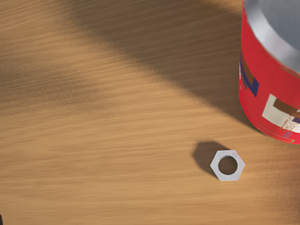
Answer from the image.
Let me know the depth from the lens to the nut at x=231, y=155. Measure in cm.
17.5 cm.
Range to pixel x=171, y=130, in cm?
20.2 cm.
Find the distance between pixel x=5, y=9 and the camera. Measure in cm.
29.2 cm.
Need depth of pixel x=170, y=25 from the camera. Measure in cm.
22.6 cm.
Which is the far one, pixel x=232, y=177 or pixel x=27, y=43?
Pixel x=27, y=43.
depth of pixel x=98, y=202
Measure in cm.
20.3 cm.
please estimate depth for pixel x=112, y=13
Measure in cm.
24.7 cm.
